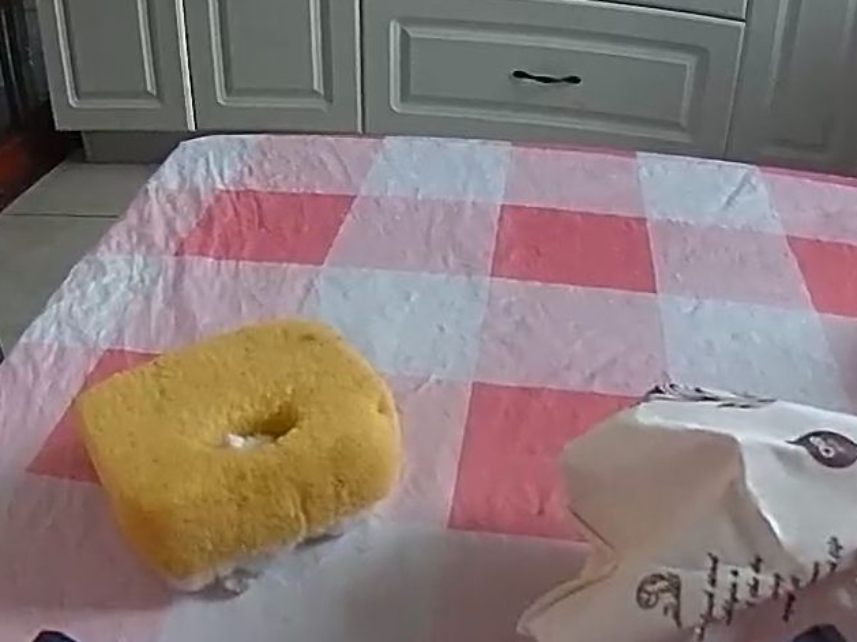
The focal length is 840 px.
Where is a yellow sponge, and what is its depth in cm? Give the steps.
Pixel: (240, 446)
Endpoints: (111, 500), (386, 384)
Span in the image = sqrt((386 - 111)^2 + (500 - 384)^2) = 298 px
Physical span: about 6.6 cm
Depth = focal length * physical span / span in the image = 840 * 6.6 / 298 = 18.6 cm
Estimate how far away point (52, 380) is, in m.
0.24
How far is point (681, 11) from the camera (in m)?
1.39
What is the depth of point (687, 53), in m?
1.44
